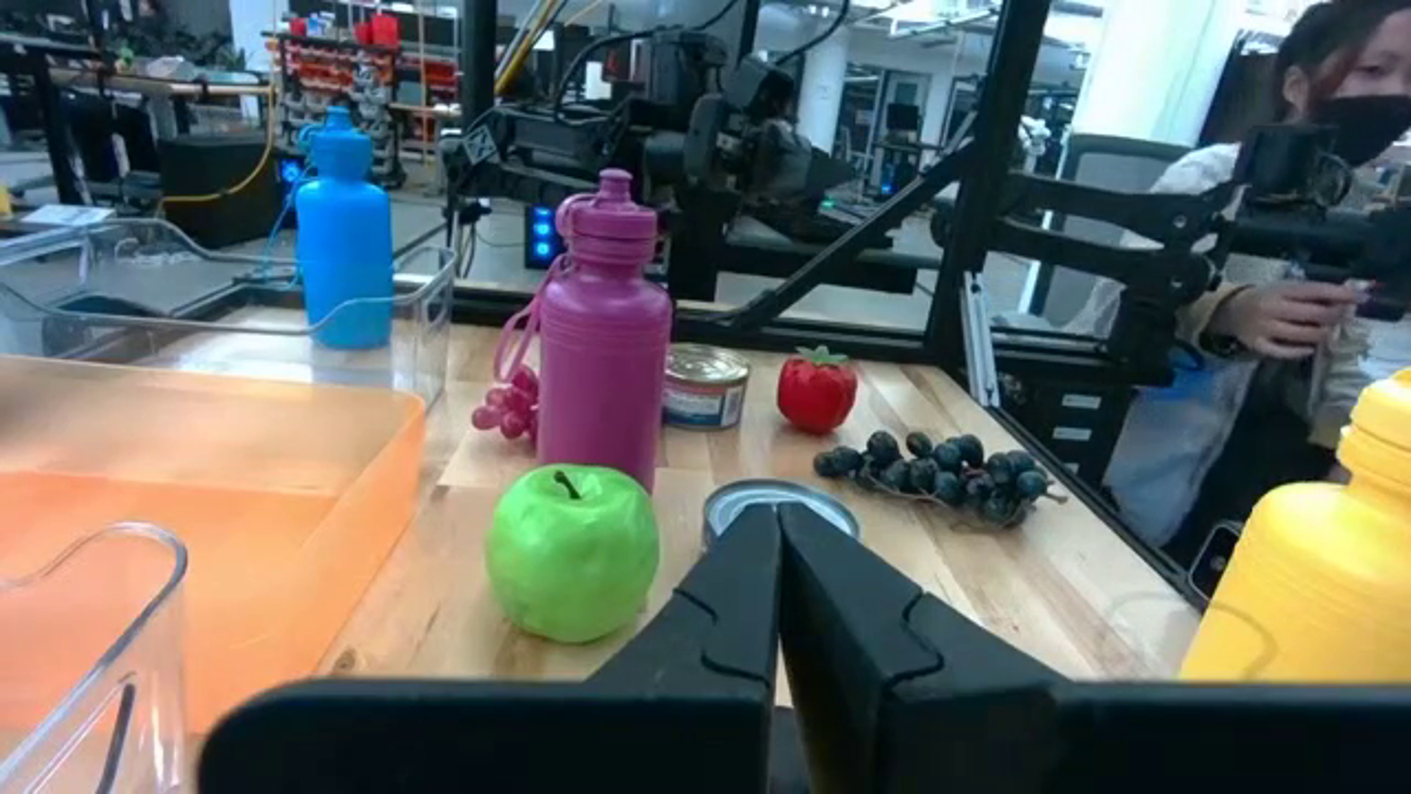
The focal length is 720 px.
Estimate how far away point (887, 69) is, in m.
3.958
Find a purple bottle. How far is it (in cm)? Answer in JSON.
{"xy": [605, 309], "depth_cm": 38.3}
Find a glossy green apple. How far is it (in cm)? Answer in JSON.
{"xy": [569, 541], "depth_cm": 29.8}
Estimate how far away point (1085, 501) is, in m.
0.523
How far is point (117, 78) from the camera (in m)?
4.048
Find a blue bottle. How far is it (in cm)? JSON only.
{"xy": [340, 206], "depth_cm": 56.1}
